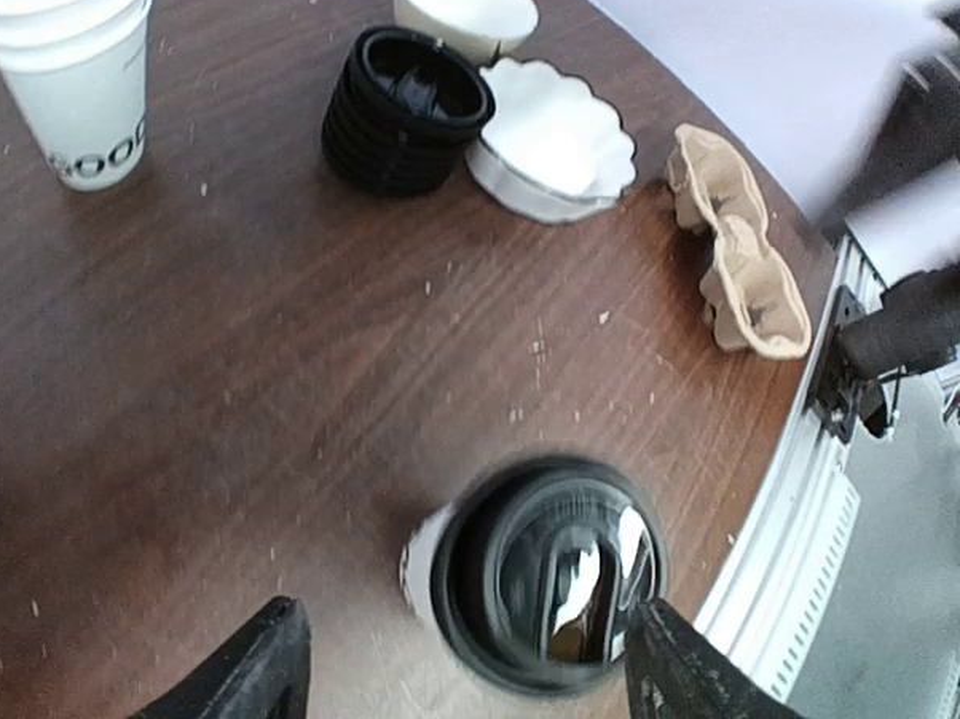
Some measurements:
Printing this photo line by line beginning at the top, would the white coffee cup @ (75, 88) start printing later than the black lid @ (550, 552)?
no
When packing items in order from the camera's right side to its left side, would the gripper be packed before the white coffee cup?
yes
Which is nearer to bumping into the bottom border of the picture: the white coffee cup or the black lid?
the black lid
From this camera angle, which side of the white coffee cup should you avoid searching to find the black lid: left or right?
left
